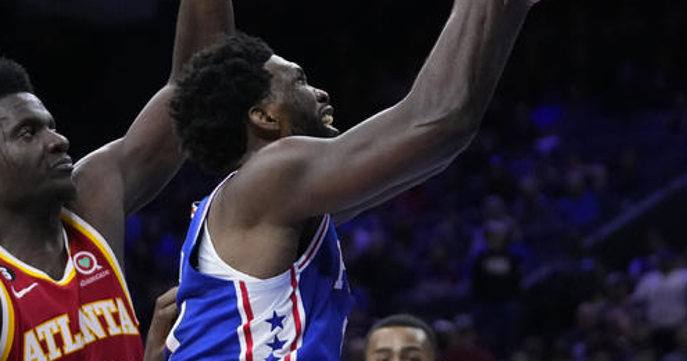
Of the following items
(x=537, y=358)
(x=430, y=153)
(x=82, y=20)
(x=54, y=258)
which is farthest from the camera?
(x=82, y=20)

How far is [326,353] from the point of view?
3.75 m

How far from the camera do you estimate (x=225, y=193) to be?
12.1 feet

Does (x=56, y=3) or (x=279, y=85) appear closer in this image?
(x=279, y=85)

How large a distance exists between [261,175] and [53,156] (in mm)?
836

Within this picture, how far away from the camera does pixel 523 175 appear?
18.2 m

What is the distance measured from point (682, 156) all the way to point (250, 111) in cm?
1528

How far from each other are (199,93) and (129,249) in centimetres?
1463

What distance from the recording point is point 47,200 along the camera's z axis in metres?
4.28

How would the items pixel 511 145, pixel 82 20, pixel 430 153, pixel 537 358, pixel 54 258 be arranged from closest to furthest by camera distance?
pixel 430 153, pixel 54 258, pixel 537 358, pixel 511 145, pixel 82 20

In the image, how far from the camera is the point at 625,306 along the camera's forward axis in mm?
13972

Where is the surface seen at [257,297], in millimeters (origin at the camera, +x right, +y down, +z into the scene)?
(-165, 225, 3675)

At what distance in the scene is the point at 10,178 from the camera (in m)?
4.27

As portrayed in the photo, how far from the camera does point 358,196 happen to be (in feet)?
11.6

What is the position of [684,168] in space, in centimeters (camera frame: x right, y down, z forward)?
(328, -11, 1848)

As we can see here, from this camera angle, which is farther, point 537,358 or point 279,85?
point 537,358

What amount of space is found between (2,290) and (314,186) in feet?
2.99

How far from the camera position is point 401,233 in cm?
1717

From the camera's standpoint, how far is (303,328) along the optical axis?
3.71 m

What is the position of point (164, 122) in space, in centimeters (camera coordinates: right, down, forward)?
(-44, -14, 469)

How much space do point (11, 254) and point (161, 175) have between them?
602 millimetres

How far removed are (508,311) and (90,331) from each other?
11174 mm

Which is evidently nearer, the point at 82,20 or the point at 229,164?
the point at 229,164
